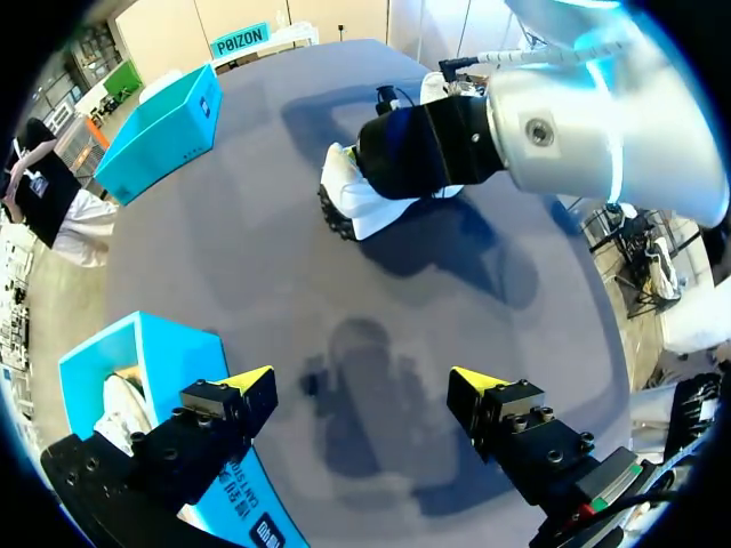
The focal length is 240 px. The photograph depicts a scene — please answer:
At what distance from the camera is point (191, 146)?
0.360 meters

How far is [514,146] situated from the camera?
11.6cm

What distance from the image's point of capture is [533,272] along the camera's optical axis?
0.300 meters

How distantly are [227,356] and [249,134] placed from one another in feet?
1.442

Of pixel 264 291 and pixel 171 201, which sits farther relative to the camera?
pixel 171 201

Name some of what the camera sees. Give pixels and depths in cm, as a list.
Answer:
- dark table (230, 275): 30.0 cm
- blue shoebox (173, 355): 16.7 cm

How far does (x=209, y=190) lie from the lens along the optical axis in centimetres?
35.5

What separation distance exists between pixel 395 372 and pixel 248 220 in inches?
11.63

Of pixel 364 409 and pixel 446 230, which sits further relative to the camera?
pixel 446 230

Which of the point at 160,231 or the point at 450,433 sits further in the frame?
the point at 160,231

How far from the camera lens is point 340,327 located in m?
0.278

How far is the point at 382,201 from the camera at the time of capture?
274 millimetres

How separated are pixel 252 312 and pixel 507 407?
0.291m

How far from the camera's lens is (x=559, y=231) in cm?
32.6

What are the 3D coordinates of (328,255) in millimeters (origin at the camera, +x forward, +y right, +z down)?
(308, -45, -32)

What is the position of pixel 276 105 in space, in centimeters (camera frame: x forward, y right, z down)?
(44.3, -20.8, -41.9)

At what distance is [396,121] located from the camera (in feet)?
0.458

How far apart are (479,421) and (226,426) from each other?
0.091 meters
